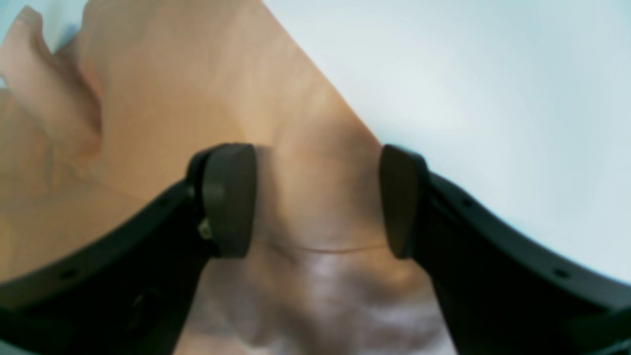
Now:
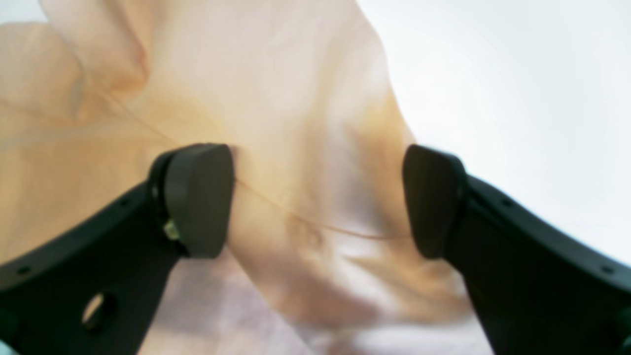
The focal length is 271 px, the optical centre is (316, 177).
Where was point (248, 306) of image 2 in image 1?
out of view
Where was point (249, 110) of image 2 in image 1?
hidden
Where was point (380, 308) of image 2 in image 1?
out of view
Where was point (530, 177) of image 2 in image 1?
hidden
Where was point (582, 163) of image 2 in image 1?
[558, 223]
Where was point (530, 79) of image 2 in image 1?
[498, 137]
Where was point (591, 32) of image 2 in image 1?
[560, 85]
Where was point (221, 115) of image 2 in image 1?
hidden
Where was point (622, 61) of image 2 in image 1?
[596, 113]
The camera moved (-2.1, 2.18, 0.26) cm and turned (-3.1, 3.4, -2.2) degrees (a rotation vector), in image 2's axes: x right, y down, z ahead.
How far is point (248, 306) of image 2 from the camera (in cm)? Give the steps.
Match in image 1: out of view, so can't triangulate
Depth by eye ≈ 9.8 cm
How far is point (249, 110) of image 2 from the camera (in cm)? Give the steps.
Match in image 1: hidden, so can't triangulate
Depth by eye ≈ 10.9 cm
